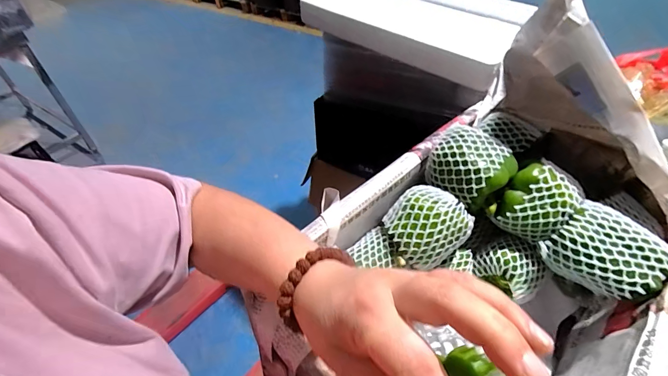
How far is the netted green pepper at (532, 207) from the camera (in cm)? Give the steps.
Endpoints: (555, 168), (506, 231)
Real size ~ 11.2 cm
Apparent size = sqrt((555 - 506)**2 + (231 - 168)**2) = 80 px
Focal length ~ 330 px
Depth = focal length * real size / apparent size = 330 * 11.2 / 80 = 46.2 cm
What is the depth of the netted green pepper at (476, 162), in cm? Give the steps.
Endpoints: (434, 144), (504, 186)
Real size ~ 11.8 cm
Apparent size = sqrt((504 - 434)**2 + (186 - 144)**2) = 82 px
Depth = focal length * real size / apparent size = 330 * 11.8 / 82 = 47.5 cm
